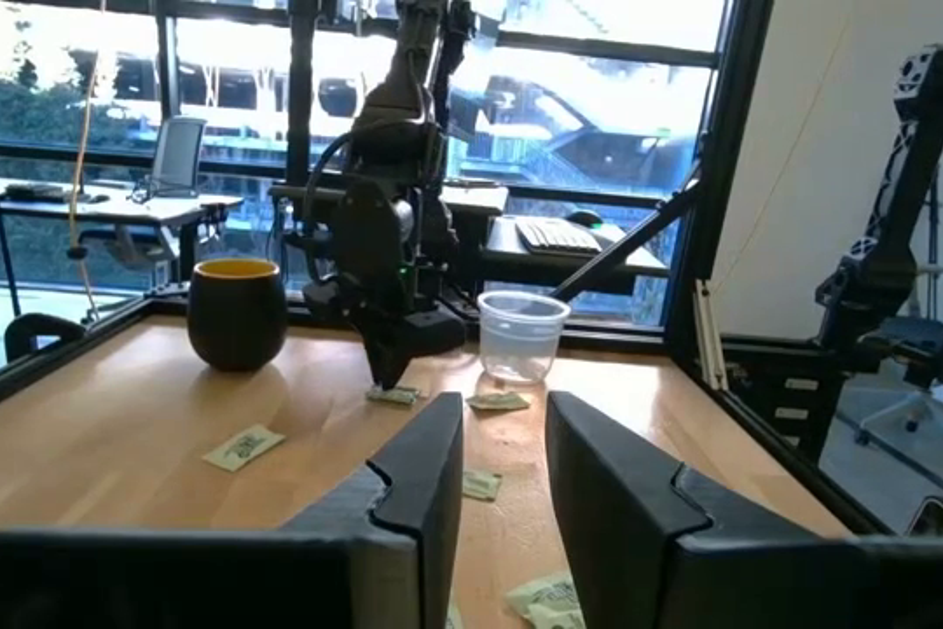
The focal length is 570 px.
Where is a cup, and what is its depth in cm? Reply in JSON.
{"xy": [236, 290], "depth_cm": 57.0}
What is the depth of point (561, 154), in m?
3.314
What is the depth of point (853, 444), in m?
2.516
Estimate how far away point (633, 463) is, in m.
0.075
